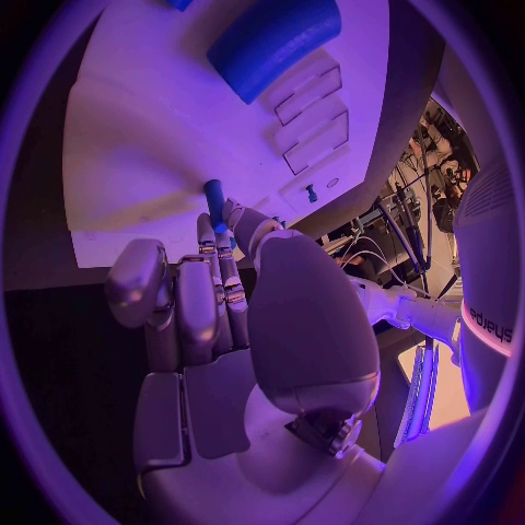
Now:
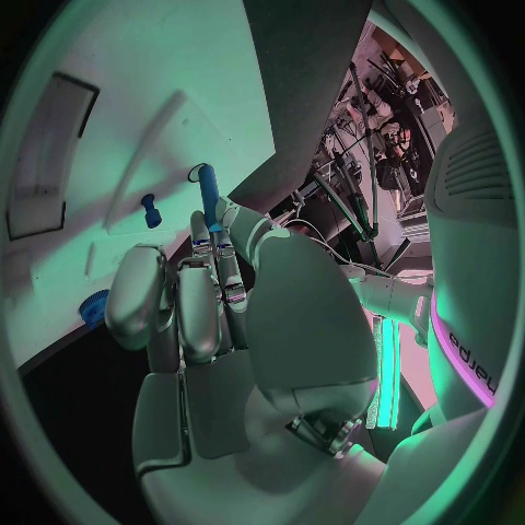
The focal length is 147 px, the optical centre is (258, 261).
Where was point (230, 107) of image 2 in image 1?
[358, 154]
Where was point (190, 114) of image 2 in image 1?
[347, 153]
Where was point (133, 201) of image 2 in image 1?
[305, 183]
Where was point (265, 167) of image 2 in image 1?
[354, 190]
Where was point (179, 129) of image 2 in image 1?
[341, 158]
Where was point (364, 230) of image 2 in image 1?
[418, 261]
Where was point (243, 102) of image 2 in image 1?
[363, 152]
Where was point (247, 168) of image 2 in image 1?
[347, 188]
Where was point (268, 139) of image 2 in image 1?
[364, 172]
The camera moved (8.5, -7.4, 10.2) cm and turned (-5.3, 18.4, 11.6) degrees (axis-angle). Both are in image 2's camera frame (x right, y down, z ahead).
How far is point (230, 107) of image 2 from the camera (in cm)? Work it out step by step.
Match in image 1: (358, 154)
Lens distortion: too large to triangulate
Depth by eye ≈ 9.0 cm
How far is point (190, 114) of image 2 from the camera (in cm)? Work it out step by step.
Match in image 1: (347, 153)
Lens distortion: too large to triangulate
Depth by eye ≈ 7.2 cm
